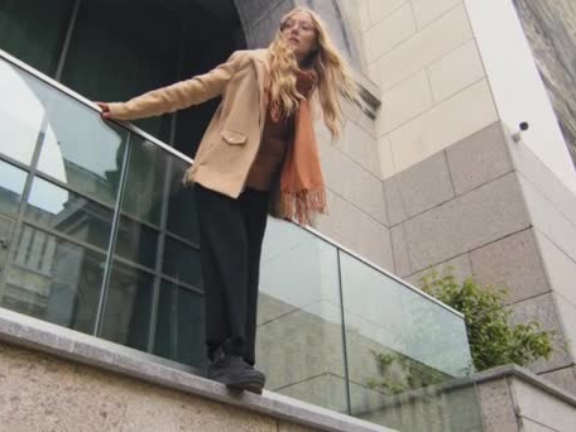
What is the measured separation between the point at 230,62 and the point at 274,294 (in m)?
1.63

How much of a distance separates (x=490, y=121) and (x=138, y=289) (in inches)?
228

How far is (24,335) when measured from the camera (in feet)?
7.93

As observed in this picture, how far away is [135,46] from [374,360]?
6107 mm

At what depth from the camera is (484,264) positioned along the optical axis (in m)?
7.12

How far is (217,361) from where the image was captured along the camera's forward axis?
3.07 m

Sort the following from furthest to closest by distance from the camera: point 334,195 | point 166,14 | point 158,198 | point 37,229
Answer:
1. point 166,14
2. point 334,195
3. point 158,198
4. point 37,229

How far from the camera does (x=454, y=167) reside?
8017 millimetres

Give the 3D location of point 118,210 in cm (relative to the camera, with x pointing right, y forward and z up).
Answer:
(-95, 350, 3)

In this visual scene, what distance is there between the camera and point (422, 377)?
5.10 meters

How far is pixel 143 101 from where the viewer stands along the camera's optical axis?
3.39m

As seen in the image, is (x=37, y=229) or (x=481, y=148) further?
(x=481, y=148)

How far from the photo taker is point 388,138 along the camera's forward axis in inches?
358

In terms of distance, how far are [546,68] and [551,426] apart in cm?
771

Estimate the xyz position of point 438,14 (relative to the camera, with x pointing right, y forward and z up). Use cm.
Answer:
(220, 936, 294)

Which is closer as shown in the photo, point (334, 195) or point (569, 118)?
point (334, 195)

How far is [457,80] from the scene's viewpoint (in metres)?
8.59

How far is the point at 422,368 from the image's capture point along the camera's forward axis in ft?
16.9

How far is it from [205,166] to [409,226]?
5.28 metres

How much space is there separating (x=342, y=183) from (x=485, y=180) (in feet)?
5.53

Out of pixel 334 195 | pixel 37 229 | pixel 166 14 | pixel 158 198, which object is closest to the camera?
pixel 37 229

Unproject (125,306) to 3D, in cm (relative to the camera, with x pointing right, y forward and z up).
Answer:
(-85, 331, -48)

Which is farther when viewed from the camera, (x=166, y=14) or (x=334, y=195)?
(x=166, y=14)
